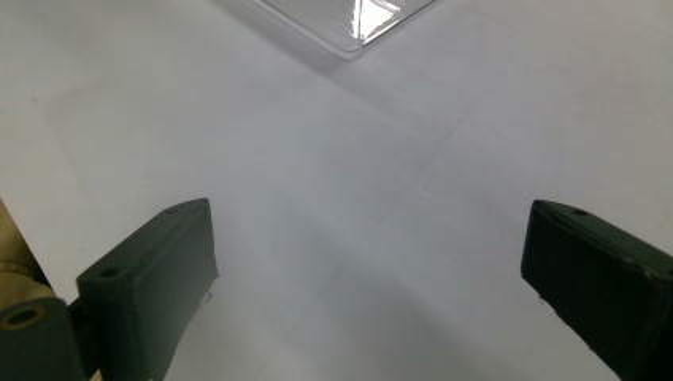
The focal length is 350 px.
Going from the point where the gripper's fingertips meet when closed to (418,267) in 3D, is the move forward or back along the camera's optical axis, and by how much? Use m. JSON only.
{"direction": "forward", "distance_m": 0.038}

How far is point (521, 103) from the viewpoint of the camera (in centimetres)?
19.9

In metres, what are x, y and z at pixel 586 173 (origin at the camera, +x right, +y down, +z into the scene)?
(0.129, -0.009, 0.176)

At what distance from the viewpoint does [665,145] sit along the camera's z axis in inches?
7.32

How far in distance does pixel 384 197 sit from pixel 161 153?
0.117 m

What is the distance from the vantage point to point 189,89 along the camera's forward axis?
0.200 metres

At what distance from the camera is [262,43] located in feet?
0.726

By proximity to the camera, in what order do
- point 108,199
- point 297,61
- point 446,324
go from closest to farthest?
point 446,324 → point 108,199 → point 297,61

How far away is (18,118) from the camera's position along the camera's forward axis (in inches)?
7.41

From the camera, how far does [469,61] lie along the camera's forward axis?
0.216m

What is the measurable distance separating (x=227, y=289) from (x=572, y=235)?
0.405 feet

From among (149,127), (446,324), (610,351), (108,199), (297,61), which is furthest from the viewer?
(297,61)

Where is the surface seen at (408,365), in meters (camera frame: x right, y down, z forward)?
(0.028, 0.067, 0.132)

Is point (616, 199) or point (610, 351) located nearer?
point (610, 351)

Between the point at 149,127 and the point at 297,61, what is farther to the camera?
the point at 297,61

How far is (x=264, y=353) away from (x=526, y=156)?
15.9cm

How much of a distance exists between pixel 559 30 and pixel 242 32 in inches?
8.42

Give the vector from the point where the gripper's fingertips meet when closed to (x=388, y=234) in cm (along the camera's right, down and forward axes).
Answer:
(1.5, 1.1, 4.6)

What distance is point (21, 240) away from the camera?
0.527ft

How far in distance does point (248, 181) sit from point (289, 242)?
0.126 feet

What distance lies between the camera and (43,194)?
0.543ft

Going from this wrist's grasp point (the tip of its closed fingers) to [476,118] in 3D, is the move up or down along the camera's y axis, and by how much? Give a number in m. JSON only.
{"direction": "up", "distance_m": 0.049}

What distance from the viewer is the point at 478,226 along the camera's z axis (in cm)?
16.1

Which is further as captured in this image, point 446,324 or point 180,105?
point 180,105

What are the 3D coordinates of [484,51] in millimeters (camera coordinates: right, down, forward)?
(96, -90, 221)

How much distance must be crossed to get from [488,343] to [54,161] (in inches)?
8.72

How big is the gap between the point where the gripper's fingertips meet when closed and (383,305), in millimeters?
50
